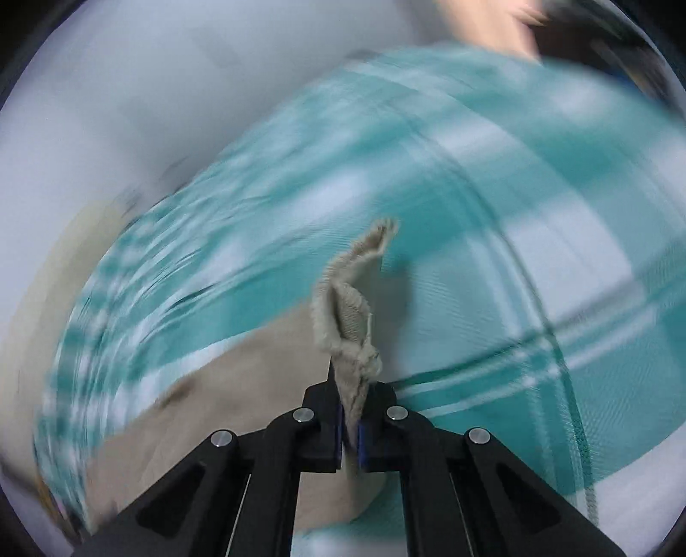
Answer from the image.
**Question:** Could you estimate how far pixel (332, 205) is from the camera in mm?
**Answer:** 273 mm

**Question:** Could you estimate how far pixel (377, 131) is from the camera in mm?
**Answer:** 322 mm

**Question:** Could you estimate how far pixel (357, 232) is from the camera in mm?
**Answer:** 229 mm

**Question:** Could you estimate how far pixel (236, 126) is from the camera in mm?
**Answer:** 1561 mm

**Question:** Could you estimate how far pixel (411, 405) is from the camera in mm?
**Answer:** 134 mm

